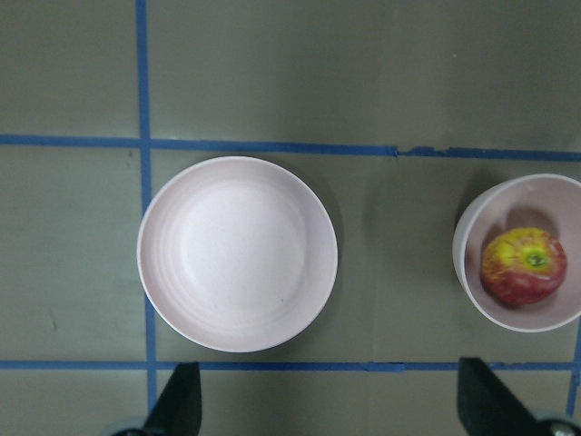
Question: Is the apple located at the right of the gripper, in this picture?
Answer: yes

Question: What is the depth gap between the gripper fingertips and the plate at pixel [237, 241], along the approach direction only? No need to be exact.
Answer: 0.29 m

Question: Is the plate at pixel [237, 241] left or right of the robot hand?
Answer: left

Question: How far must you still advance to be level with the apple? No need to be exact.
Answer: 0.24 m

